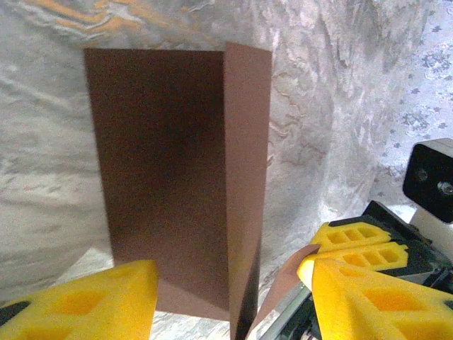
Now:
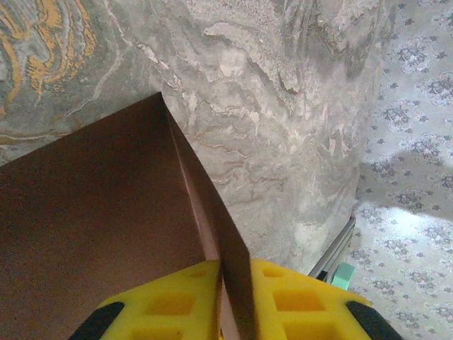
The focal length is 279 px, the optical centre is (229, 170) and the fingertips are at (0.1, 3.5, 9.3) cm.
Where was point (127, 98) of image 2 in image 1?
[232, 14]
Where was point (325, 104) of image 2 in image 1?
[364, 88]
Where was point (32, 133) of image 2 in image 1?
[165, 17]
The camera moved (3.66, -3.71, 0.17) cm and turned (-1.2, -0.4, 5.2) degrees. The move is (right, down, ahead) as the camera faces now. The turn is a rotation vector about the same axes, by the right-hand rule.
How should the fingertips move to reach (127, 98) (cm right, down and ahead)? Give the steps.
Same point in image 1: (232, 14)
Lens distortion: small
Corrected for the turn = (232, 14) rotated by (1.2, 0.4, -5.2) degrees = (219, 7)
Shift in x = 219 - 127 = 92 px
Pixels from centre = 219 - 229 = -10 px
Depth = (focal length * move right - pixels from centre * move ahead) / shift = (279 * 3.66 - (-10) * 0.17) / 92 = (1021.14 - (-1.7)) / 92 = 1022.84 / 92 = 11.1 cm
Right of the camera = (x - centre x) * depth / focal length = (127 - 229) * 11.1 / 279 = -4.1 cm
Down from the camera = (y - centre y) * depth / focal length = (98 - 170) * 11.1 / 279 = -2.9 cm
Offset = (right, down, depth) - fingertips = (-4.1, -2.9, 11.1) - (0.1, 3.5, 9.3) = (-4.2, -6.4, 1.8) cm
If I closed now, would that point be between the fingertips? no
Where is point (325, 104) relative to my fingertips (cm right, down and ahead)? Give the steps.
Same point in image 1: (364, 88)
Lens distortion: small
Corrected for the turn = (364, 88) rotated by (1.2, 0.4, -5.2) degrees = (359, 69)
Shift in y = 69 - 104 = -35 px
Pixels from centre = 69 - 170 = -101 px
Depth = (focal length * move down - pixels from centre * move ahead) / shift = (279 * (-3.71) - (-101) * 0.17) / (-35) = (-1035.09 - (-17.17)) / (-35) = -1017.92 / (-35) = 29.1 cm
Right of the camera = (x - centre x) * depth / focal length = (325 - 229) * 29.1 / 279 = 10.0 cm
Down from the camera = (y - centre y) * depth / focal length = (104 - 170) * 29.1 / 279 = -6.9 cm
Offset = (right, down, depth) - fingertips = (10.0, -6.9, 29.1) - (0.1, 3.5, 9.3) = (9.9, -10.4, 19.8) cm
If I closed now, would that point be between the fingertips? no
